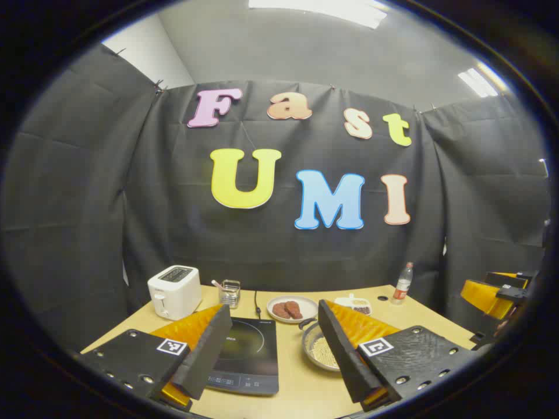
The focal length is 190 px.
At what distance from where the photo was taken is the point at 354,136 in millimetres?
933

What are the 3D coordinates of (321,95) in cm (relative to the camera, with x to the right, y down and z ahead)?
(26.0, -80.4, 92.6)

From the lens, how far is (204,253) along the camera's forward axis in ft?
2.83

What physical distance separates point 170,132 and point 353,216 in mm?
1168

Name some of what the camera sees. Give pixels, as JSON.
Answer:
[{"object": "black induction cooktop", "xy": [250, 355]}]

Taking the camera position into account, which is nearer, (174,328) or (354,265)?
(174,328)

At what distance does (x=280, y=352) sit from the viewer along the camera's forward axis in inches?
15.30

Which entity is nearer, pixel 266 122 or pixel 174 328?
pixel 174 328

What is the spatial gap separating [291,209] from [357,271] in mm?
535

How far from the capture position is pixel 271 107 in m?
0.92

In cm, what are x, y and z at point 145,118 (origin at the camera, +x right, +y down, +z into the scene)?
(-88.8, -70.7, 86.1)

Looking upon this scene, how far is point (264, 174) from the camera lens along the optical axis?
893 millimetres

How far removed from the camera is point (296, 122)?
92.1 cm

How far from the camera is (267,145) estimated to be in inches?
35.62

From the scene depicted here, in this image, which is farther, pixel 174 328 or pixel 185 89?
pixel 185 89

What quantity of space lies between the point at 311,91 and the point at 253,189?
2.596ft

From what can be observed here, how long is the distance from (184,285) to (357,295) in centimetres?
79.3

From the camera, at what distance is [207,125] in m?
0.89
